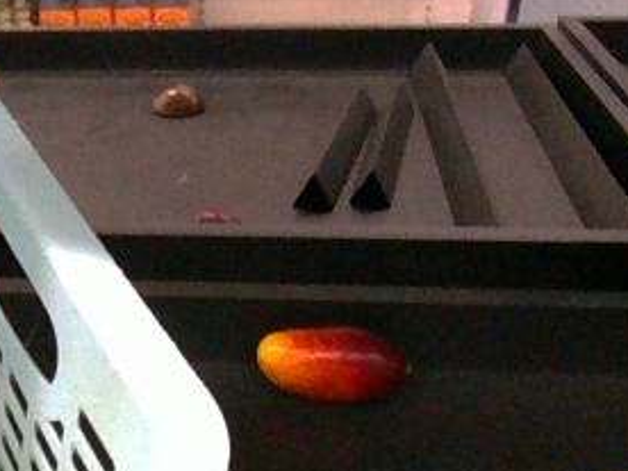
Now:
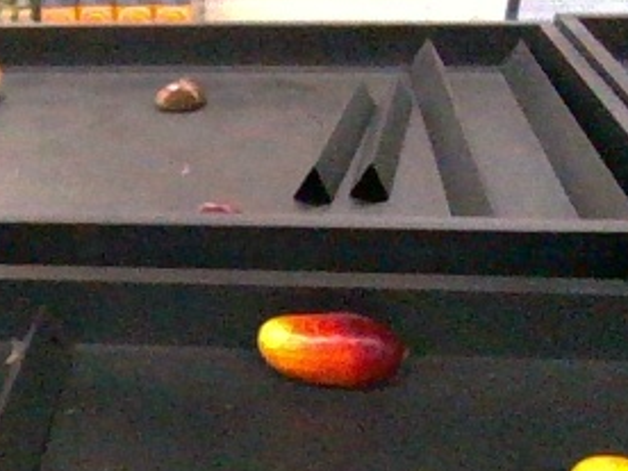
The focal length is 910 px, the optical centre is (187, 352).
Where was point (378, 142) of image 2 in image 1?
[380, 148]
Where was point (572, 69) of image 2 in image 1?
[575, 73]
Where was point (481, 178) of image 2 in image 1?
[484, 185]
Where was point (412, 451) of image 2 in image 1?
[416, 470]
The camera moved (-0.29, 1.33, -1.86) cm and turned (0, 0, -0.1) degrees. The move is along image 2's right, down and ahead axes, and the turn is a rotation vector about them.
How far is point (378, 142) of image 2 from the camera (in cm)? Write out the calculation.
Same point in image 1: (380, 148)
Lens distortion: small
With the camera's turn undone = (380, 148) rotated by (0, 0, 0.1) degrees = (380, 148)
Disparity in y = 148 - 142 = 6 px, too small to triangulate
Depth by eye: about 120.6 cm
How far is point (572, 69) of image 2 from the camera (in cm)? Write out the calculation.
Same point in image 1: (575, 73)
Lens distortion: small
With the camera's turn undone = (575, 73) rotated by (0, 0, 0.1) degrees = (575, 74)
Disparity in y = 74 - 69 = 5 px, too small to triangulate
Depth by eye: about 126.9 cm
